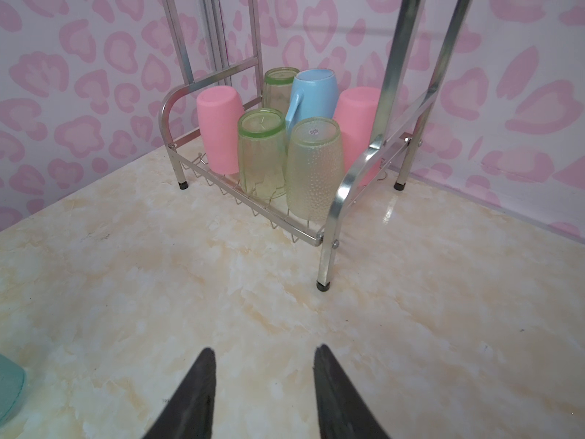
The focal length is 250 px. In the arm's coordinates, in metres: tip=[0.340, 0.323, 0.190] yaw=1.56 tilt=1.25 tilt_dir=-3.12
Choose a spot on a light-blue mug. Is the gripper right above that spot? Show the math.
Light-blue mug: pixel (314, 89)
Spot straight below the gripper: (279, 429)
Offset right in the picture ≈ 0.074 m
Offset up in the picture ≈ 0.333 m
Picture right, in the arm's axes = (cos(yaw), sin(yaw)) = (cos(1.56), sin(1.56)) = (0.011, 1.000)
Picture up, in the arm's axes = (-sin(yaw), cos(yaw)) = (-1.000, 0.011)
Move = offset right × picture right + offset up × picture up = 0.074 × (0.011, 1.000) + 0.333 × (-1.000, 0.011) = (-0.332, 0.078) m
Goal = tip + move = (0.340, 0.323) + (-0.332, 0.078) = (0.008, 0.401) m
Distance to move = √((-0.332)² + 0.078²) = 0.341 m
Lined up (within 0.02 m)? 0.341 ≥ 0.02, so no
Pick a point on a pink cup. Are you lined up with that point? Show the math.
Pink cup: pixel (219, 102)
Spot straight below the gripper: (279, 429)
Offset right in the picture ≈ -0.057 m
Offset up in the picture ≈ 0.307 m
Picture right, in the arm's axes = (cos(yaw), sin(yaw)) = (cos(1.56), sin(1.56)) = (0.011, 1.000)
Picture up, in the arm's axes = (-sin(yaw), cos(yaw)) = (-1.000, 0.011)
Move = offset right × picture right + offset up × picture up = -0.057 × (0.011, 1.000) + 0.307 × (-1.000, 0.011) = (-0.308, -0.054) m
Goal = tip + move = (0.340, 0.323) + (-0.308, -0.054) = (0.032, 0.269) m
Distance to move = √((-0.308)² + (-0.054)²) = 0.313 m
Lined up (within 0.02 m)? 0.313 ≥ 0.02, so no
